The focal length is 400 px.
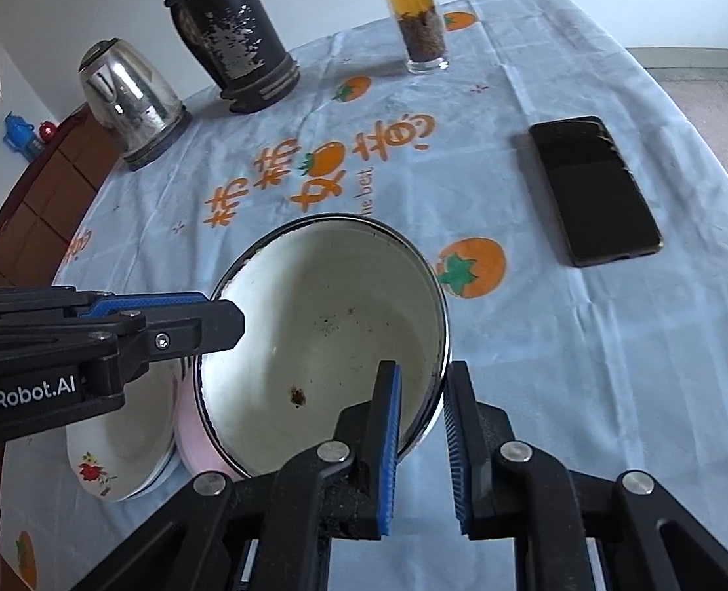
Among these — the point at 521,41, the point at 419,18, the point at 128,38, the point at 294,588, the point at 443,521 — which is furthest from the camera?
the point at 128,38

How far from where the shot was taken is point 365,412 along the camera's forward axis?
4.03 inches

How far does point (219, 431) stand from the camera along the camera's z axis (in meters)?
0.150

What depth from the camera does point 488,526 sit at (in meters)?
0.067

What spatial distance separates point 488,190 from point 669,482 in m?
0.265

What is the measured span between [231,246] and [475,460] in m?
0.378

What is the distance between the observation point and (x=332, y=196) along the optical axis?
0.388m

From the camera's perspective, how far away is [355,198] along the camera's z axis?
37.5 centimetres

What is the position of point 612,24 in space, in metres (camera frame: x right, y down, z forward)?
(1.138, -1.285, 1.309)

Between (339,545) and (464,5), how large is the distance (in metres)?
0.775

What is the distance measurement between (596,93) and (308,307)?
0.381 meters

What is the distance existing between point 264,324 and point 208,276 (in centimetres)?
24.6

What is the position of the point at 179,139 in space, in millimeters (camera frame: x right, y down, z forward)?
(-346, -275, 643)

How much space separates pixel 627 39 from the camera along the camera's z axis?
135.1 centimetres

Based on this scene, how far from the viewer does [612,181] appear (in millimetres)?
271

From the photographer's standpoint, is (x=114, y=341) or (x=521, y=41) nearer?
(x=114, y=341)

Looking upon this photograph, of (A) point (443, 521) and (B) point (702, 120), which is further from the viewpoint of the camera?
(B) point (702, 120)

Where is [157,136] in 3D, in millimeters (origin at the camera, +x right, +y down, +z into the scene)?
(-387, -278, 625)

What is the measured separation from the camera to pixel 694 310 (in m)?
0.204

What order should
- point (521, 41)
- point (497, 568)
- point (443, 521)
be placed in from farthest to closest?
point (521, 41)
point (443, 521)
point (497, 568)

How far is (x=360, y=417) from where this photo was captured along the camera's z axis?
0.101 meters

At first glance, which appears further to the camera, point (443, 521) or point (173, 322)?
point (443, 521)

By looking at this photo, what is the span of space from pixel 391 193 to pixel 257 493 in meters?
0.318
